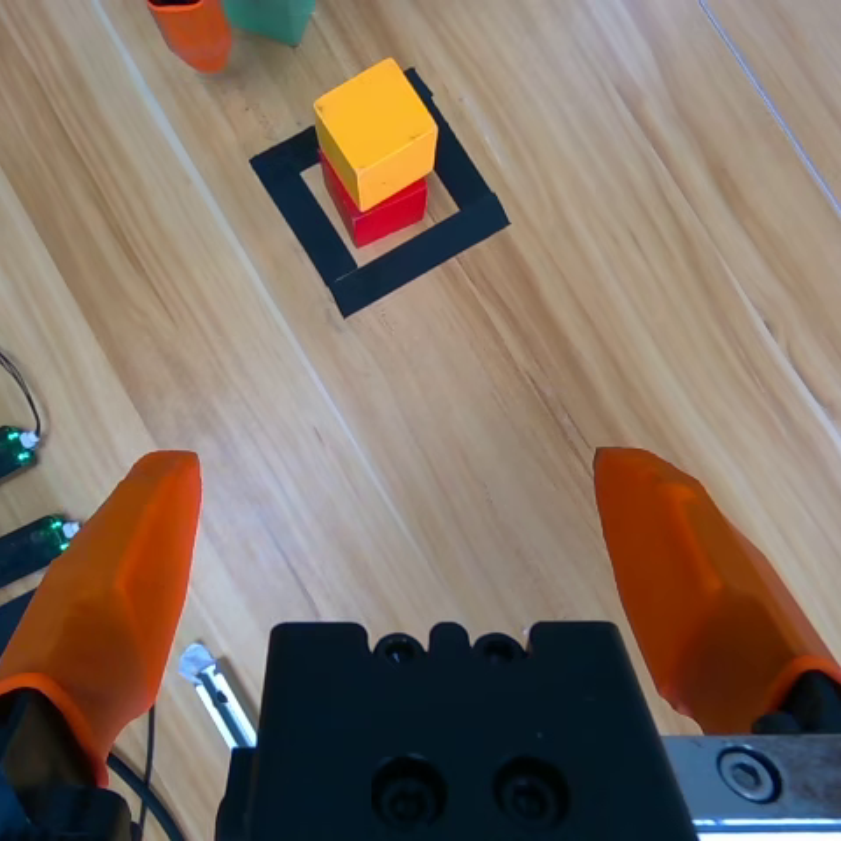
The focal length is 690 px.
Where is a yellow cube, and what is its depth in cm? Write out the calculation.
Position in the image: (377, 132)
Endpoints: (347, 83), (408, 186)
Size in pixels = √((408 - 347)² + (186 - 83)²) = 120 px
Actual size ≈ 5.0 cm
Distance from the camera = focal length · actual size / size in pixels = 690 · 5.0 / 120 = 28.8 cm
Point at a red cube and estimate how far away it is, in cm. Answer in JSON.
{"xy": [400, 211], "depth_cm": 34.0}
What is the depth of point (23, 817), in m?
0.076
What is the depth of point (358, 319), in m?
0.363
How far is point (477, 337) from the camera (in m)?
0.361
